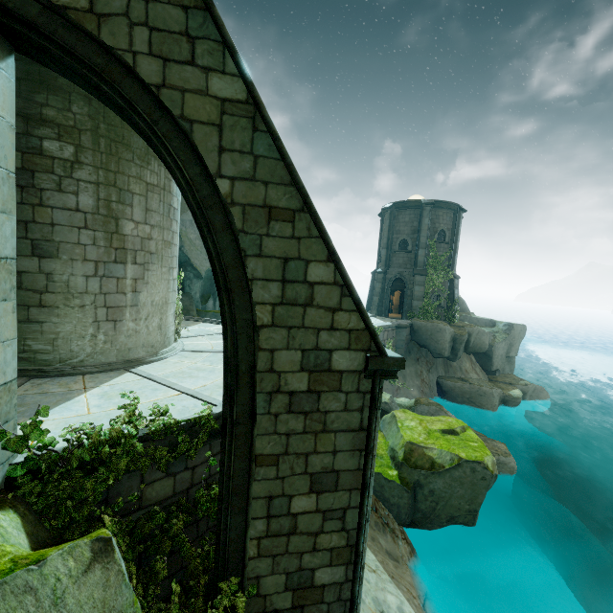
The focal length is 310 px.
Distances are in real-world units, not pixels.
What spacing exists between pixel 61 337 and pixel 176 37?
284 inches

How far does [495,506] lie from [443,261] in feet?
58.9

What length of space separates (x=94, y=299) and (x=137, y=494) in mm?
5244

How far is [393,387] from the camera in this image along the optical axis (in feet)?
71.1

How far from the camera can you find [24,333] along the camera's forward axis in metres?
7.26

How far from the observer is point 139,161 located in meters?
8.28

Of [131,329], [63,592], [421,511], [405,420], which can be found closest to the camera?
[63,592]

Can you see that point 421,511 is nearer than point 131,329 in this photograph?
No

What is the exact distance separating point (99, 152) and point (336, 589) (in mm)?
10233

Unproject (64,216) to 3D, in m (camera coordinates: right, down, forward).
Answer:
(-5.76, -2.13, 7.30)

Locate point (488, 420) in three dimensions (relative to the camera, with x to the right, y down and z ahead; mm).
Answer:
(12168, 7673, 20547)

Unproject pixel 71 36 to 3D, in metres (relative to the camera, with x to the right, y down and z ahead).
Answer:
(-2.52, -2.88, 3.28)

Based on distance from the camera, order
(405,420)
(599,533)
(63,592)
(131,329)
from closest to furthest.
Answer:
1. (63,592)
2. (131,329)
3. (405,420)
4. (599,533)

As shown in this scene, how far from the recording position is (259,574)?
171 inches

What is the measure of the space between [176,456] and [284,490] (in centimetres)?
203

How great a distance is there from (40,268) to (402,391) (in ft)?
67.2

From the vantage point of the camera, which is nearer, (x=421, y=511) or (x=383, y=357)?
(x=383, y=357)

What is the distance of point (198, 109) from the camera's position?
356 centimetres

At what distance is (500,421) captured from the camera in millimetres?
21828

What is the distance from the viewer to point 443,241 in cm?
2509

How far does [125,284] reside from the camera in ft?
27.4

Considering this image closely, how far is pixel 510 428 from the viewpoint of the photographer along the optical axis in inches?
866

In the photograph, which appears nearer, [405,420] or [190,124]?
[190,124]
